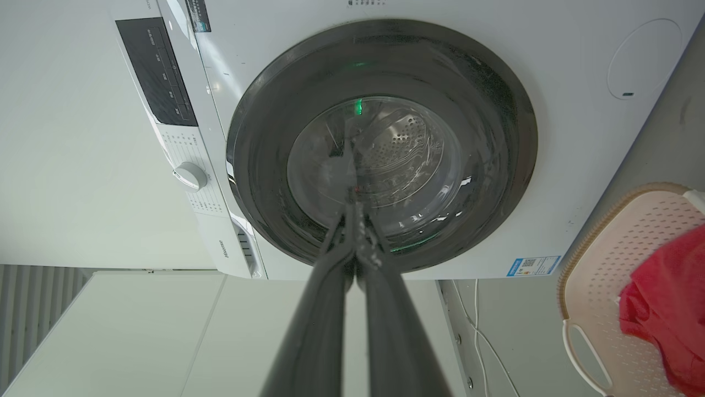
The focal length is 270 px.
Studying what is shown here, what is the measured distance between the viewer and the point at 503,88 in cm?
36.5

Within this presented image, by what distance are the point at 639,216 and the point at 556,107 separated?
19.9 centimetres

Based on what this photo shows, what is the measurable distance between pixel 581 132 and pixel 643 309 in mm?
317

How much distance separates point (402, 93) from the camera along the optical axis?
0.364 m

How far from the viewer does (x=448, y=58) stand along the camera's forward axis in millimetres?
328

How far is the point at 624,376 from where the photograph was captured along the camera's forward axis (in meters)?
0.404

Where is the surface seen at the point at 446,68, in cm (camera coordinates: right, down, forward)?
(12.0, -15.9, 33.4)

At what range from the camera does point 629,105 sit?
0.425 m

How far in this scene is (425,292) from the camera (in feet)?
4.991

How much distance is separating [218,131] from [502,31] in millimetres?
453

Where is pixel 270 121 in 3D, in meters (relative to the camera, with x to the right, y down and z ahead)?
(-0.110, -0.104, 0.375)

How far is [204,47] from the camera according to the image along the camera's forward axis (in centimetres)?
38.6

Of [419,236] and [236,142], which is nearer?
[236,142]

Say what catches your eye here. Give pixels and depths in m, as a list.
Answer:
- basket (611, 264): 0.438 m

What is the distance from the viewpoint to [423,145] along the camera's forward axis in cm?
46.4

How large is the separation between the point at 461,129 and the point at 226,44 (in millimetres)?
358

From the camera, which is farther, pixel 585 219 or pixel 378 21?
pixel 585 219
